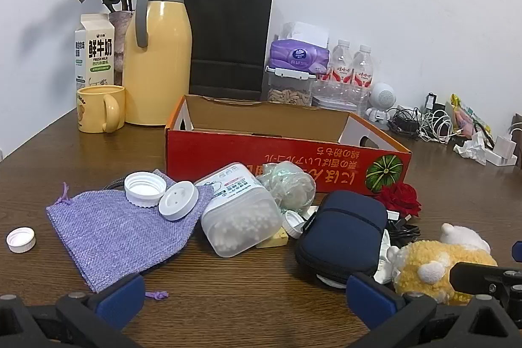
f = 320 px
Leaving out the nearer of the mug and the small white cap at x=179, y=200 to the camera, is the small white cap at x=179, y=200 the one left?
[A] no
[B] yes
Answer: A
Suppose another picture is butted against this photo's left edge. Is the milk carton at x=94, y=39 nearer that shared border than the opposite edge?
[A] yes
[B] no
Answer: A
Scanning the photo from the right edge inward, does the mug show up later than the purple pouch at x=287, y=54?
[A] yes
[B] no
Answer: A
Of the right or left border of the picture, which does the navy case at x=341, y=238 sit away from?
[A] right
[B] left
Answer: B
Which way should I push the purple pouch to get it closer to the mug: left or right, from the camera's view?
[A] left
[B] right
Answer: A
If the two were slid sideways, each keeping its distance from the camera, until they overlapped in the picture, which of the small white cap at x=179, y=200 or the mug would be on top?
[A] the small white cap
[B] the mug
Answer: A
